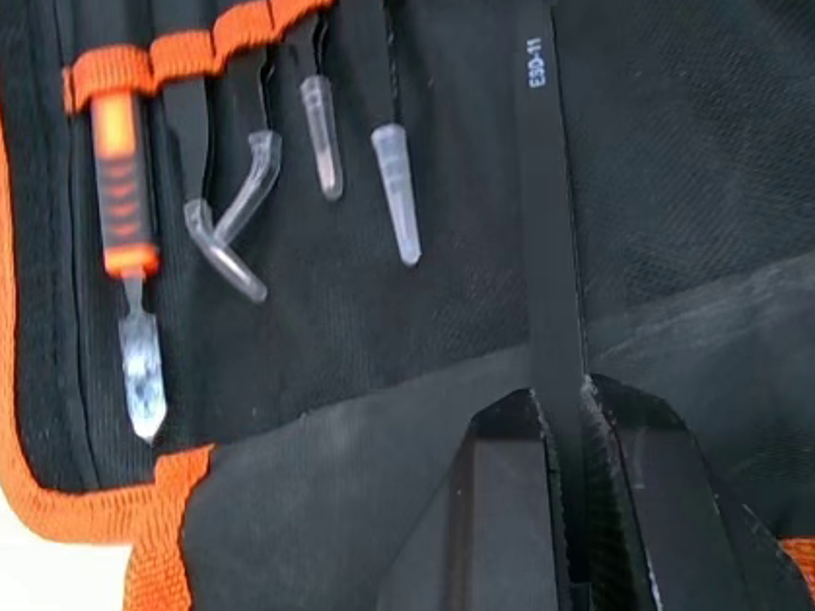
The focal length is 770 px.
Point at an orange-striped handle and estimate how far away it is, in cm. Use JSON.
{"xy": [131, 250], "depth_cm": 14.9}
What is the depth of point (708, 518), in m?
0.067
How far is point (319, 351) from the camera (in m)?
0.135
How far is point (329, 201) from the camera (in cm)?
14.1
